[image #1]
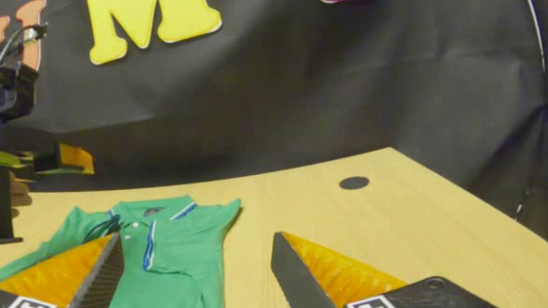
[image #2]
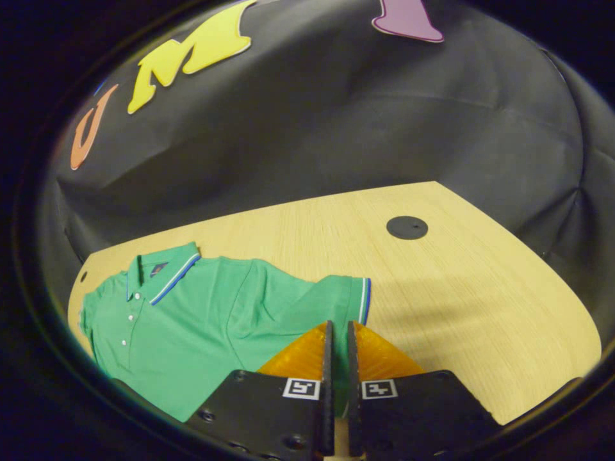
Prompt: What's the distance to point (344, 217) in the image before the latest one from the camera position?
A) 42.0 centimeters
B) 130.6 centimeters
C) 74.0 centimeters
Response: A

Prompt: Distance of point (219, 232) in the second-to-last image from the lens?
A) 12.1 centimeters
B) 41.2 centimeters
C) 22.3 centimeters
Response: B

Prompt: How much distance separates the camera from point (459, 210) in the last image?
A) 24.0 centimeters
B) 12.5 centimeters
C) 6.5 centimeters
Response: A

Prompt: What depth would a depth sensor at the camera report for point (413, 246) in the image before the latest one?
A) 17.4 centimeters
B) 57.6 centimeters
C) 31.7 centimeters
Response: C

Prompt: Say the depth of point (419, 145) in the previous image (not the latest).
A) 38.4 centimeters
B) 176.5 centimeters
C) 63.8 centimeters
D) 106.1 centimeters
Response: C

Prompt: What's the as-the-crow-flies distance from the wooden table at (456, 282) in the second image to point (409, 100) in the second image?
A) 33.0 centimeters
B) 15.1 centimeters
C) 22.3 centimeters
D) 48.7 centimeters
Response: A

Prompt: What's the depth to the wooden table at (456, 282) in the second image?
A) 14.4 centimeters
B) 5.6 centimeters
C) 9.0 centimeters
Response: A

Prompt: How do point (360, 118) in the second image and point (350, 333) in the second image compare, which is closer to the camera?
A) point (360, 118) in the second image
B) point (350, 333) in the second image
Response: B

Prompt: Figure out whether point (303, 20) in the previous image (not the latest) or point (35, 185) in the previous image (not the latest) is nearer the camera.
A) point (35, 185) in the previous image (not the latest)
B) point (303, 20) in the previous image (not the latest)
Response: B

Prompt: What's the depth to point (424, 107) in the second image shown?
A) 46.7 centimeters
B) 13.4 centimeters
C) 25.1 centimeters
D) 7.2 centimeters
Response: C

